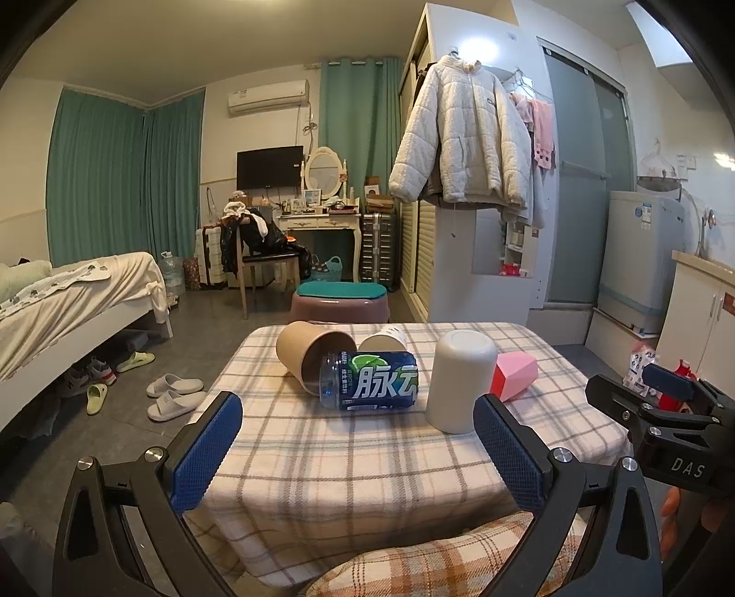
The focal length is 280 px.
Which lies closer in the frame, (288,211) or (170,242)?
(288,211)

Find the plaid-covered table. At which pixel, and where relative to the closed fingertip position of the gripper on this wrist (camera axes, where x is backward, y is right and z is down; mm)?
(367, 464), offset (-119, 11, 111)

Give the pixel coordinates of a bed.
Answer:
(69,298)

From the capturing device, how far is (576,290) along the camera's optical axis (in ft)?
4.607

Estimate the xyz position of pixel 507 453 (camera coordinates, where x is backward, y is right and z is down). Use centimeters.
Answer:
(-7.5, 5.0, 4.6)

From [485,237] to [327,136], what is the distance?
198.9 cm

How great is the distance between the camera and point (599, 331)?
4.409 ft

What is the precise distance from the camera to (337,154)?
2498 millimetres

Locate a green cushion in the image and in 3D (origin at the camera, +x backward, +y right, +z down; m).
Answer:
(342,290), at (-0.973, -0.051, -0.083)

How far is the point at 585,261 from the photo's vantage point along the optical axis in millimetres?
1332

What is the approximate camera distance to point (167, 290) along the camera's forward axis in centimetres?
236.8

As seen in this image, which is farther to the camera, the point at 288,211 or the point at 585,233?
the point at 288,211

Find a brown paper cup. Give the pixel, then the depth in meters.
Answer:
(312, 353), 0.339 meters

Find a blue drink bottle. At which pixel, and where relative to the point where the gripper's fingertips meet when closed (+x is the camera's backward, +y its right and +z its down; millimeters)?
(374, 381), offset (-172, 20, 38)

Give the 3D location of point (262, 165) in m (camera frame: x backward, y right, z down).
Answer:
(-2.521, -0.979, -1.543)

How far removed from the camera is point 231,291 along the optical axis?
2.606 meters

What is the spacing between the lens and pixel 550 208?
4.027 feet

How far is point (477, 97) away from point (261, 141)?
2.356 m

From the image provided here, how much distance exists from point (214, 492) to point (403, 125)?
9.525 ft

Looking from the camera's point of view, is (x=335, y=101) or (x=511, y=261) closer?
(x=511, y=261)

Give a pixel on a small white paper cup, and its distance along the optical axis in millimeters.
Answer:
[383, 340], 367 millimeters

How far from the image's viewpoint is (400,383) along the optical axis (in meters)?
0.302

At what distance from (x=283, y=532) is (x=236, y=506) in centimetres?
5.6
